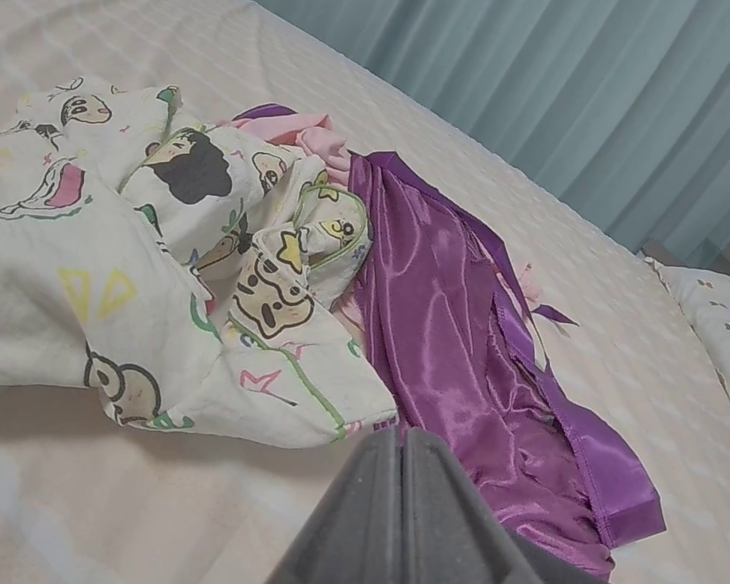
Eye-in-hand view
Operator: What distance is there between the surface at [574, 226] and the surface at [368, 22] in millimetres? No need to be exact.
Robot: I'd say 1049mm.
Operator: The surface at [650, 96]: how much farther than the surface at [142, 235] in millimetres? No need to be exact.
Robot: My estimate is 865mm.
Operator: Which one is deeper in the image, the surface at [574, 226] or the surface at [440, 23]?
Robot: The farther one is the surface at [440, 23].
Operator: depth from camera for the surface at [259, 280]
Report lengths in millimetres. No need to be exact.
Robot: 193mm, roughly.
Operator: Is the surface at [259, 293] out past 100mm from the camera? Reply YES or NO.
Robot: YES
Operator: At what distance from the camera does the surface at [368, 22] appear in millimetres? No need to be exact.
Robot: 1218mm, roughly.
